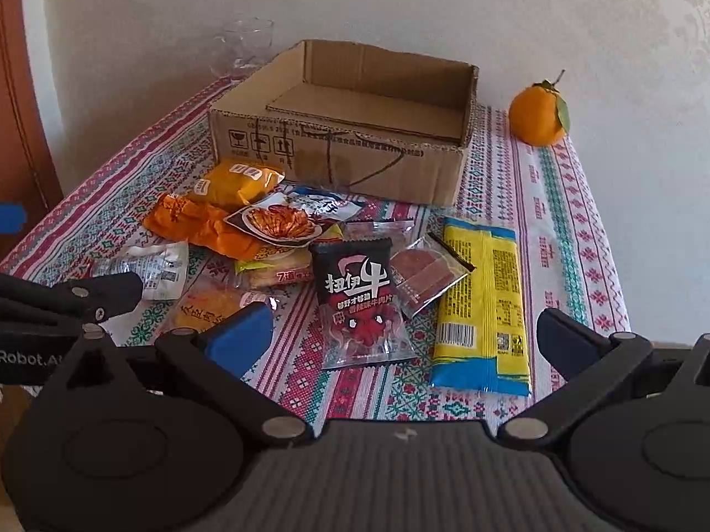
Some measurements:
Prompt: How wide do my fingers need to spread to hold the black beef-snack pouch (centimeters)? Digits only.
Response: 5.0

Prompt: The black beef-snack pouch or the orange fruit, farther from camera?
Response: orange fruit

